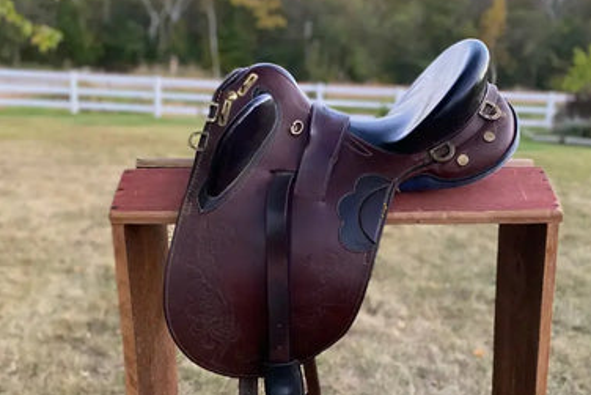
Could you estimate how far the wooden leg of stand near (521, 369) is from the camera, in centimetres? 177.8 centimetres.
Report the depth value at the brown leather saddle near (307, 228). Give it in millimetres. Around 1473 millimetres.
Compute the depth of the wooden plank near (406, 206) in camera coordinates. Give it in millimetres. Its depth is about 1540 millimetres.
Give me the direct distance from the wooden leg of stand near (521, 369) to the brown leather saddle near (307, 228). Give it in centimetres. Just about 55.1 centimetres.
